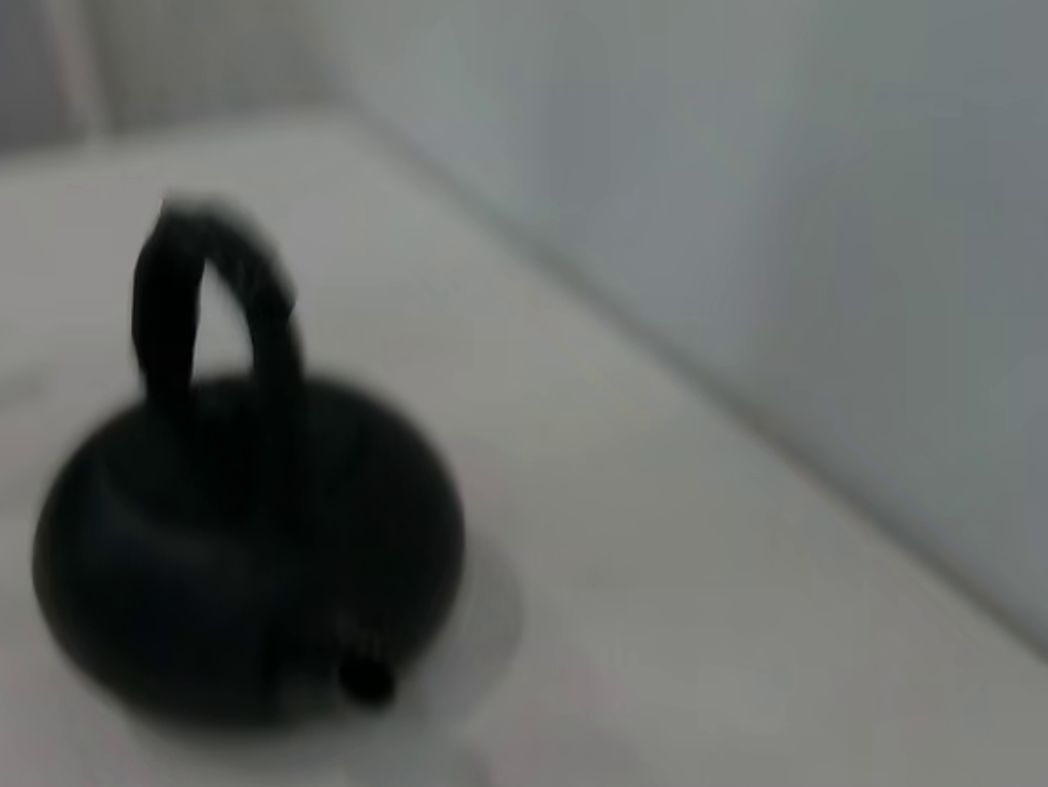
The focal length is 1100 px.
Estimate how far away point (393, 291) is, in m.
0.594
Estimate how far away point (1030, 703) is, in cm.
37.2
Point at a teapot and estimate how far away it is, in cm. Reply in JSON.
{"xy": [251, 550], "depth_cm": 31.2}
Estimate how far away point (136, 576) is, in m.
0.312
